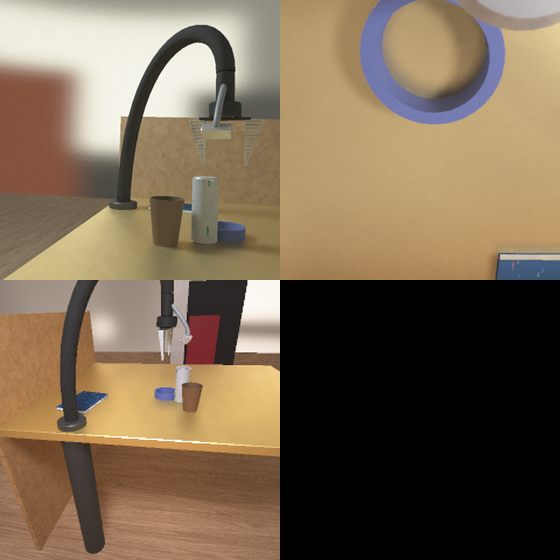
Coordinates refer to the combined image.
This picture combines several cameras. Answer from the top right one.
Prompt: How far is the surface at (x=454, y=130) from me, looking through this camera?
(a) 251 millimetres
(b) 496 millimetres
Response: a

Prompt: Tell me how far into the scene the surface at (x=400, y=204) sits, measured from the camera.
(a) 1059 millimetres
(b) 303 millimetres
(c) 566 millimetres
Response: b

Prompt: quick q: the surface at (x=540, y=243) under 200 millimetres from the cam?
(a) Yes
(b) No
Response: b

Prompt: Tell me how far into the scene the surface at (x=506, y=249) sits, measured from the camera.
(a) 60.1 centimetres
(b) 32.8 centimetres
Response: b

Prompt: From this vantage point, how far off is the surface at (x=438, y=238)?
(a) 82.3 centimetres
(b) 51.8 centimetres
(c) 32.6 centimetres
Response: c

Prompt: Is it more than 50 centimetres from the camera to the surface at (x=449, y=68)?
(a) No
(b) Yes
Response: a

